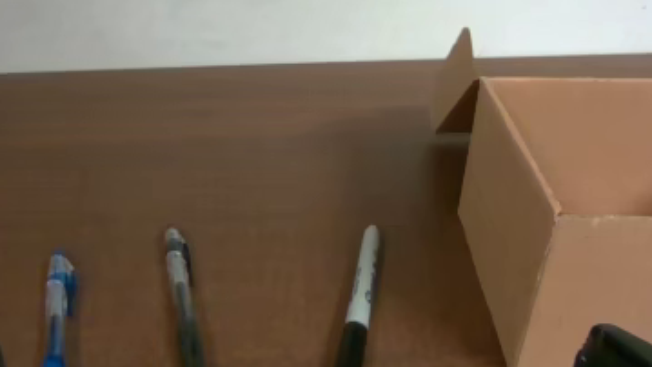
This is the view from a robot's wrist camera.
### Which piece, left or right, would the dark pen at (178, 257) land in if the picture were sliced top to bottom at a point between the dark pen at (178, 257) and the black marker at (353, 347)?
Left.

### If the black marker at (353, 347) were moved halfway toward the blue pen at (62, 275), would it then be right of the blue pen at (62, 275) in the camera's view?
Yes.

### After turning this image 90 degrees to the left, is the blue pen at (62, 275) in the top or bottom half?
Bottom.

### With scissors working down from the picture's top, which of the black marker at (353, 347) or the dark pen at (178, 257) do they reach first?
The dark pen.

